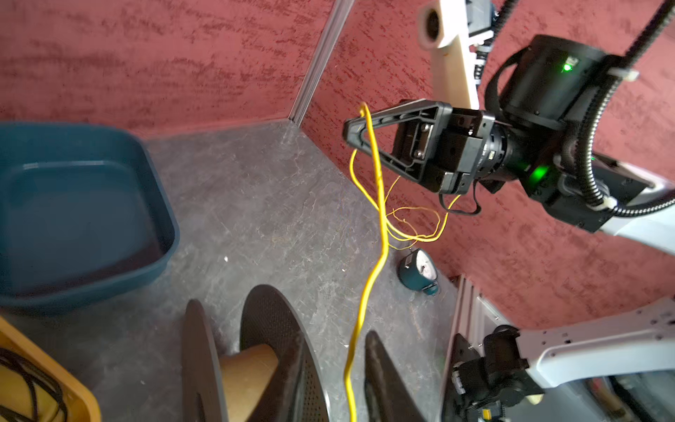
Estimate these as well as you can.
Q: What forward advance puts the fingertips level with the yellow bin seen at (78, 397)?
A: Around 5.3 cm forward.
Q: Which vertical way does the arm shift, in its camera's picture, to aim straight at the yellow bin seen at (78, 397)?
A: Should be down.
Q: Relative to the TCP, is the yellow bin seen at (78, 397) off to the right? Return a boolean.
A: False
